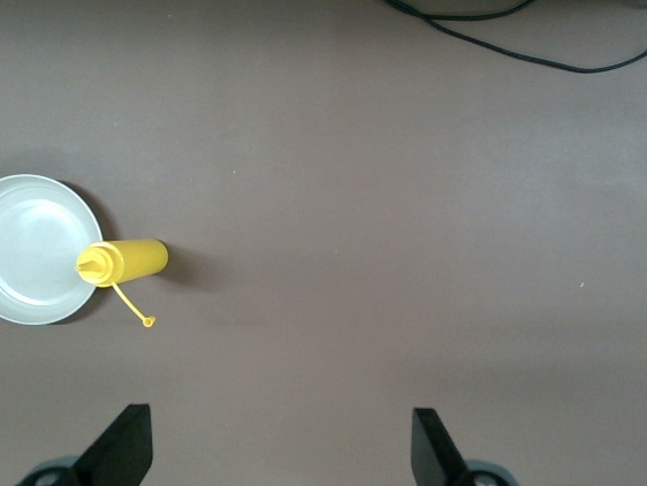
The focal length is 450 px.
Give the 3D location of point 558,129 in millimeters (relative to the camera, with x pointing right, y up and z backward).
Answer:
(303, 146, -580)

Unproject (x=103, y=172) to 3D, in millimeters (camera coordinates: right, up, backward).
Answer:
(-295, 95, -591)

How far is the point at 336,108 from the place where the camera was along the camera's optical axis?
582mm

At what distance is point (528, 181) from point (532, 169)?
0.050ft

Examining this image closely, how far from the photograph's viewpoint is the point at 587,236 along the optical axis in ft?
1.922

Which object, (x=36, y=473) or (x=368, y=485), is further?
(x=368, y=485)

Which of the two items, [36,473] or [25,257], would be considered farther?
[25,257]

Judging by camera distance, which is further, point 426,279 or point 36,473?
point 426,279

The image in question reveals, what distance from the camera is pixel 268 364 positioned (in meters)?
0.599

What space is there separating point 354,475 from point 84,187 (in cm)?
53.8

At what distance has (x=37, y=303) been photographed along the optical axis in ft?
1.935

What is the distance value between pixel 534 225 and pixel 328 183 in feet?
0.902

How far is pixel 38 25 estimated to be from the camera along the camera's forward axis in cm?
58.3

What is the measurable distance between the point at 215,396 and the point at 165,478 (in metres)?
0.142

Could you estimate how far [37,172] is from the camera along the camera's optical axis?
59.2 centimetres

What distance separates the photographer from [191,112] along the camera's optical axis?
58.5cm

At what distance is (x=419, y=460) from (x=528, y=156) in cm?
53.5

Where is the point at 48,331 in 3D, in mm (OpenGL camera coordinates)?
(-381, -122, -602)

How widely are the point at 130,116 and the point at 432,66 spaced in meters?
0.399

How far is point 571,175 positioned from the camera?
0.582 m

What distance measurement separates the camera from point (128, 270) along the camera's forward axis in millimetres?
475
